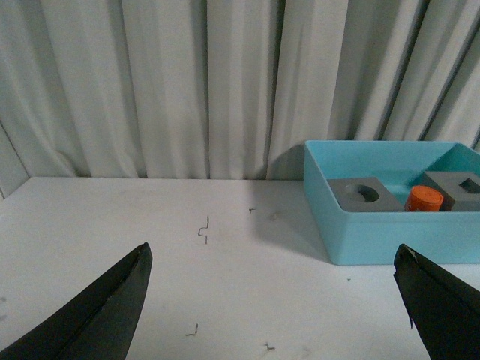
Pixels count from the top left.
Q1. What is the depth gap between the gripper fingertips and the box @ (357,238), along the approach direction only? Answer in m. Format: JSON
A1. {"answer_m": 0.239}

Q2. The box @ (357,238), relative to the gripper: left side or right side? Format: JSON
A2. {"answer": "right"}

